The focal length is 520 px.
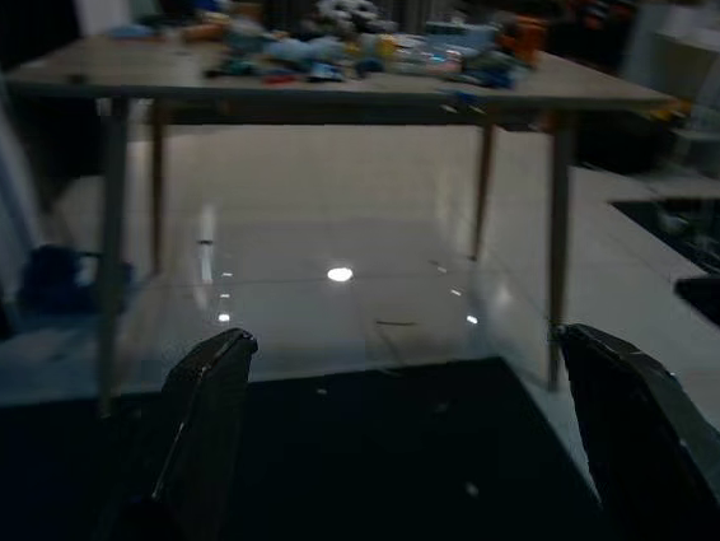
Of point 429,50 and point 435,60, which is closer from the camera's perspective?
point 435,60

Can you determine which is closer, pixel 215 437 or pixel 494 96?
pixel 215 437

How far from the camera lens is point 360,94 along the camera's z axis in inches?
35.05

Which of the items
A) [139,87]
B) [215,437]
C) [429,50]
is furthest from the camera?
[429,50]

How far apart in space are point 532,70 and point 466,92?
0.311 meters

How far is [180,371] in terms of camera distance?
93 millimetres

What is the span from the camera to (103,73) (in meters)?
0.913

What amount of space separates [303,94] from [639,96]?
62.0cm

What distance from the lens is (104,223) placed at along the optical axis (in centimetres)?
101.3

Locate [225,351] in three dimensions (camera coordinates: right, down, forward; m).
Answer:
(-0.024, 0.014, 0.093)

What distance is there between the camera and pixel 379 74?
3.354 feet

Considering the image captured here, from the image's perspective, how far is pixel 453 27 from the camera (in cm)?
126.9

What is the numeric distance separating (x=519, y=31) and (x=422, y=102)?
0.452 meters

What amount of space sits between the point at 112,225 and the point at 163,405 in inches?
41.00

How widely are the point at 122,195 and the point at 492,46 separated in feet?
2.952

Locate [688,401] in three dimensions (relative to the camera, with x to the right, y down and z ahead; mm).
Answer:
(50, 20, 77)

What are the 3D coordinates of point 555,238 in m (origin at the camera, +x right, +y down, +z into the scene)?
(0.428, -0.070, 1.134)

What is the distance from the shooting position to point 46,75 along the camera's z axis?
0.884m

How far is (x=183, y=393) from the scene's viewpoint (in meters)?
0.084

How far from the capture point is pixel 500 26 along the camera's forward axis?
1230mm

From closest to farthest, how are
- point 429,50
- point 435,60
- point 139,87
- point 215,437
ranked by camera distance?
point 215,437, point 139,87, point 435,60, point 429,50
